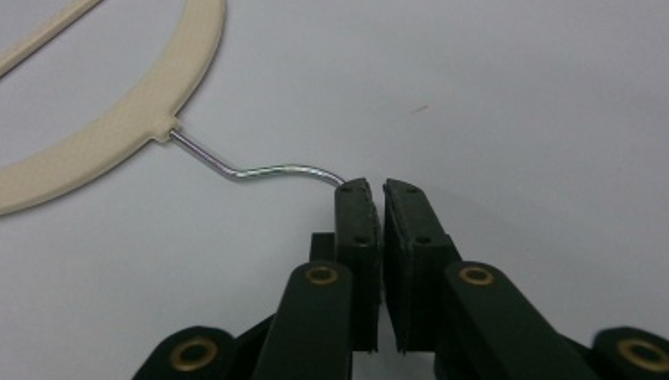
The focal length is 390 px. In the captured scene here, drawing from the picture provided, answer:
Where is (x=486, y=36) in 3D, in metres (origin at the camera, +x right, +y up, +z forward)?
(0.055, 0.055, 0.138)

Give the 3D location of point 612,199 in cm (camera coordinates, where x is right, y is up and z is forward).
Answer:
(8.0, -0.3, 11.0)

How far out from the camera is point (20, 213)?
0.119m

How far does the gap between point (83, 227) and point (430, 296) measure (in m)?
0.102

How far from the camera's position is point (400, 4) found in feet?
0.482

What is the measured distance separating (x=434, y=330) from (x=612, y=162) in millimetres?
84

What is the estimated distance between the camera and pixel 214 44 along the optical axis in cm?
14.0

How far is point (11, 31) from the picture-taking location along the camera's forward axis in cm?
15.2

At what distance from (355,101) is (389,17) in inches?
1.60

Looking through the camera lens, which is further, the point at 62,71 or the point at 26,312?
the point at 62,71

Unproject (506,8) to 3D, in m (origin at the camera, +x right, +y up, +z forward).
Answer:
(0.064, 0.068, 0.143)

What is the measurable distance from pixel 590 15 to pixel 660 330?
109 millimetres

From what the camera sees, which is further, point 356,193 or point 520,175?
point 520,175

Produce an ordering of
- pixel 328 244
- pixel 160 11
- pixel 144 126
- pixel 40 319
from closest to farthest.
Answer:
pixel 328 244, pixel 40 319, pixel 144 126, pixel 160 11

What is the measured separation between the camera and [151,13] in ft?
0.499

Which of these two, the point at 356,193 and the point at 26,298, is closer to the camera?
the point at 356,193

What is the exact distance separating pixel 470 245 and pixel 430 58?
0.067 meters

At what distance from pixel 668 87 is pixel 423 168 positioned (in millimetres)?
87

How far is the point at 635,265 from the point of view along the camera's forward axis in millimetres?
102

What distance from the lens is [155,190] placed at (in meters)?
0.120

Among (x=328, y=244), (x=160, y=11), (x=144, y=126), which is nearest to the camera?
(x=328, y=244)

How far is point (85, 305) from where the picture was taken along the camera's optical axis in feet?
0.349

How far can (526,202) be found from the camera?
111mm
